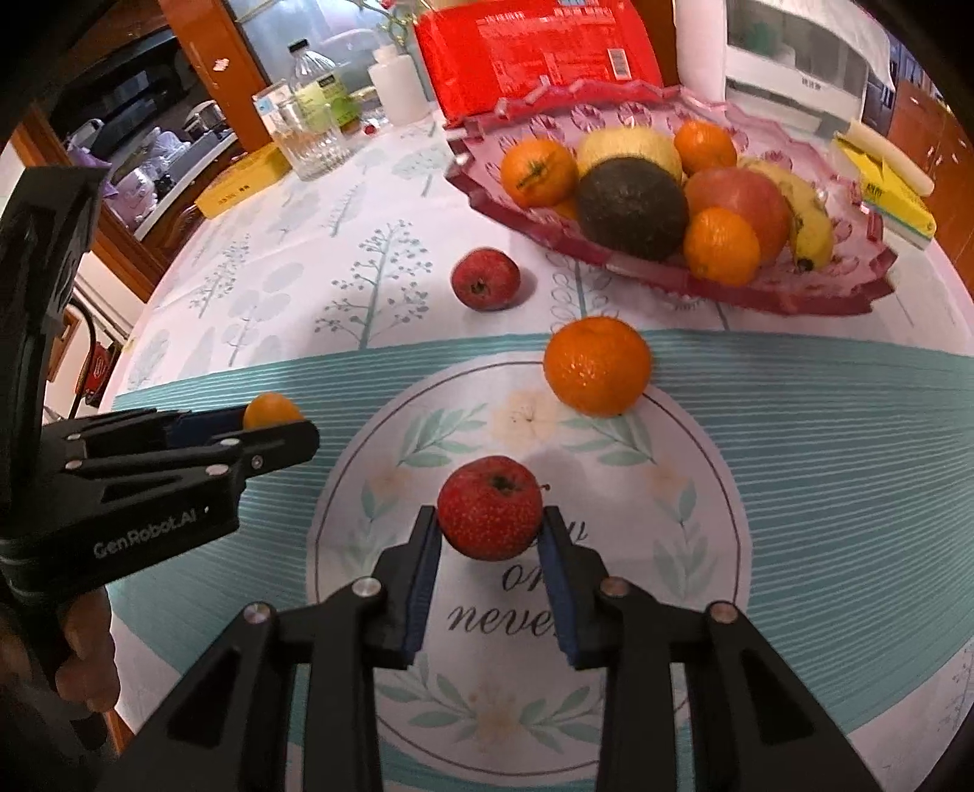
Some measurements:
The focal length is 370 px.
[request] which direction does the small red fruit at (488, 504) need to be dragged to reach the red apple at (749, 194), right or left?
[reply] right
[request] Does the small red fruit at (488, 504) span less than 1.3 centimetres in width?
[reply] Nope
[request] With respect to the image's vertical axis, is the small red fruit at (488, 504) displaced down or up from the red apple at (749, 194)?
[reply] down
